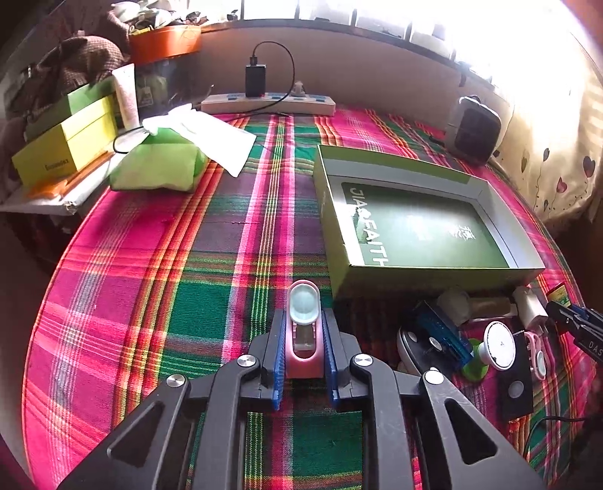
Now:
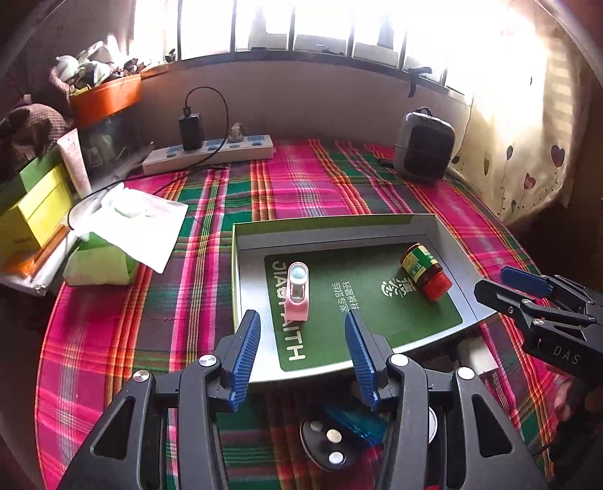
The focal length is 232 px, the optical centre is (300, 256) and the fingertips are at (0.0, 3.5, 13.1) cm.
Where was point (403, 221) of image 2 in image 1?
[461, 179]
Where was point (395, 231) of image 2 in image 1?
[453, 189]
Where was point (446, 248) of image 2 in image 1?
[496, 212]
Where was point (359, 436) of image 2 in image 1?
[453, 351]
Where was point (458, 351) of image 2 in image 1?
[513, 296]
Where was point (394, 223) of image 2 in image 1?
[454, 180]
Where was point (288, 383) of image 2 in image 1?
[383, 280]
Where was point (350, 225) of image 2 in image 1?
[418, 171]
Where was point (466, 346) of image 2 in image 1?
[521, 291]
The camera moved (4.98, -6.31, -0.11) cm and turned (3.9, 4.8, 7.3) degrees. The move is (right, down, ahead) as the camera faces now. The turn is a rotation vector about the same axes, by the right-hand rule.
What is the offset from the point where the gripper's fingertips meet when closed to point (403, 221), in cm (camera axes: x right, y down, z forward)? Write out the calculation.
In image 1: (461, 179)
Lens distortion: too large to triangulate
Depth by eye ≈ 25.3 cm
Right of the camera ≈ 12.1 cm
Down from the camera ≈ -4.1 cm
From the fingertips = (right, down, depth) − fingertips = (12.1, -4.1, 25.3) − (0.0, 3.5, 13.1) = (12.1, -7.6, 12.2) cm
Would closing now pinch that exact spot? no
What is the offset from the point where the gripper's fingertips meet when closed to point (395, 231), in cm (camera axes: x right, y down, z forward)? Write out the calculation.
In image 1: (453, 189)
Lens distortion: too large to triangulate
Depth by eye ≈ 26.1 cm
Right of the camera ≈ 11.3 cm
Down from the camera ≈ -2.9 cm
From the fingertips = (right, down, depth) − fingertips = (11.3, -2.9, 26.1) − (0.0, 3.5, 13.1) = (11.3, -6.4, 13.0) cm
Would closing now pinch that exact spot? no
